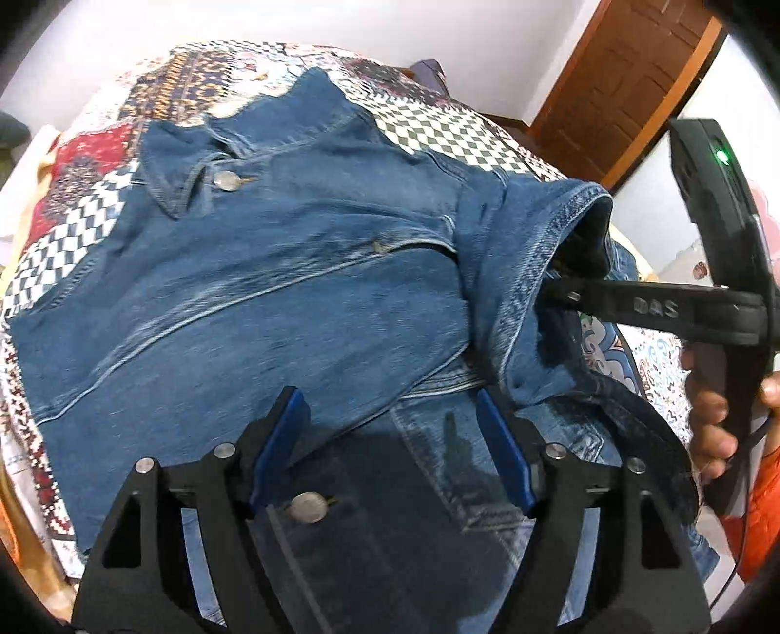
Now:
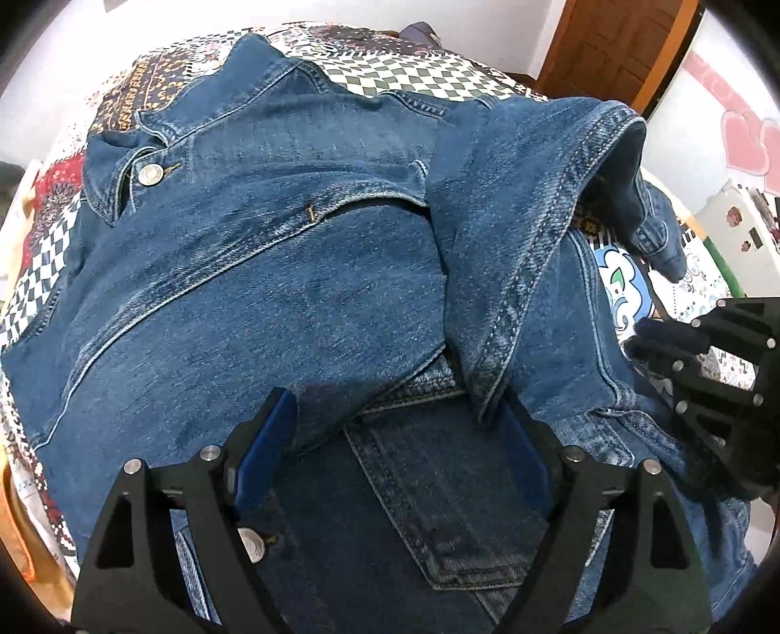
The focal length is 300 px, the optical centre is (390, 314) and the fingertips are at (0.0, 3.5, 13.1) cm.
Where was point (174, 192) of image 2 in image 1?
[253, 203]
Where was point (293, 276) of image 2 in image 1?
[359, 290]
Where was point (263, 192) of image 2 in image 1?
[342, 223]
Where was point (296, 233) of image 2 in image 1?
[365, 259]
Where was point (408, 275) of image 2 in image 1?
[442, 300]
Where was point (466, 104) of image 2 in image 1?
[483, 173]
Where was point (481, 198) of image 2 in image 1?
[497, 248]
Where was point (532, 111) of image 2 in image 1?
[537, 188]
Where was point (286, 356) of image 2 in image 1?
[352, 350]
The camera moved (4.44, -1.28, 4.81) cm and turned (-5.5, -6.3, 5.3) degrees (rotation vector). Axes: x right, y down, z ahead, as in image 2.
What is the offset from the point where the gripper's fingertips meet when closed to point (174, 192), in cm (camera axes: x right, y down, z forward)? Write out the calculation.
In image 1: (253, 203)
Lens distortion: too large to triangulate
Estimated depth ≈ 12.5 cm
Right of the camera ≈ -12.1 cm
Down from the camera ≈ -6.8 cm
From the fingertips = (right, down, depth) − fingertips = (-12.1, -6.8, 12.5) − (0.0, 3.5, 13.1) = (-12.1, -10.3, -0.6) cm
Between the fingers? no
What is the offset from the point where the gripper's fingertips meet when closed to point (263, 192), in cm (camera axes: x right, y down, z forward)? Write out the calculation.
In image 1: (342, 223)
Lens distortion: too large to triangulate
Estimated depth ≈ 13.4 cm
Right of the camera ≈ -6.5 cm
Down from the camera ≈ -6.2 cm
From the fingertips = (right, down, depth) − fingertips = (-6.5, -6.2, 13.4) − (0.0, 3.5, 13.1) = (-6.5, -9.7, 0.3) cm
Between the fingers? no
